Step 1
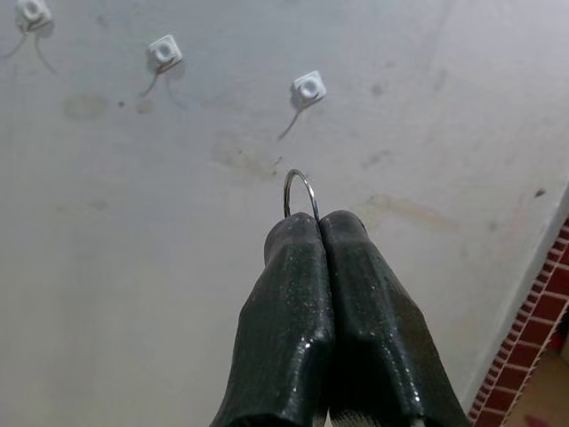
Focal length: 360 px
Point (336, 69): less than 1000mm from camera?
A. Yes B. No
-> A. Yes
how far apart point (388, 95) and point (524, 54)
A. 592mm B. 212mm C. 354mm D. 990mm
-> B. 212mm
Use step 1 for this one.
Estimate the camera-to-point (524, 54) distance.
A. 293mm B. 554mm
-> B. 554mm
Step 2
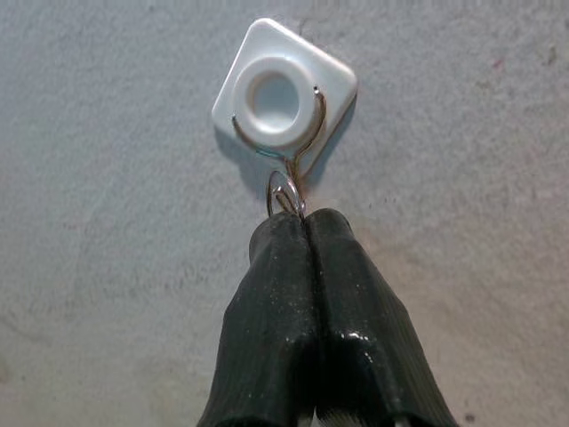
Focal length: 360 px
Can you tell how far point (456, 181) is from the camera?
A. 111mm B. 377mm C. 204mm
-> A. 111mm
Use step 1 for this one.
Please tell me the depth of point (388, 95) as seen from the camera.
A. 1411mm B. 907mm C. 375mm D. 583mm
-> D. 583mm
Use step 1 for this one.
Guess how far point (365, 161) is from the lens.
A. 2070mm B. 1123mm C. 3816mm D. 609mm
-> D. 609mm
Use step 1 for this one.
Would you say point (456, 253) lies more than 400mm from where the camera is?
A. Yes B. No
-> A. Yes
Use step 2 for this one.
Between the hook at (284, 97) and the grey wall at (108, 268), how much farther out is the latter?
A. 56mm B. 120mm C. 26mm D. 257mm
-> A. 56mm
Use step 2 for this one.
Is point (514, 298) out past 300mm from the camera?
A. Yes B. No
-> B. No
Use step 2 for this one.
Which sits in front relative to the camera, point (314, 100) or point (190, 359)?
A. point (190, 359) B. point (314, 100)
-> B. point (314, 100)
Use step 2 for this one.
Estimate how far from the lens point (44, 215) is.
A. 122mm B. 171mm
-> B. 171mm
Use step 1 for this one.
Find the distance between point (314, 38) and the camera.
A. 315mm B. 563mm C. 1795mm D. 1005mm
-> B. 563mm
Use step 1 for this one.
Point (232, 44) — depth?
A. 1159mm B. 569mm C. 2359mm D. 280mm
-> B. 569mm
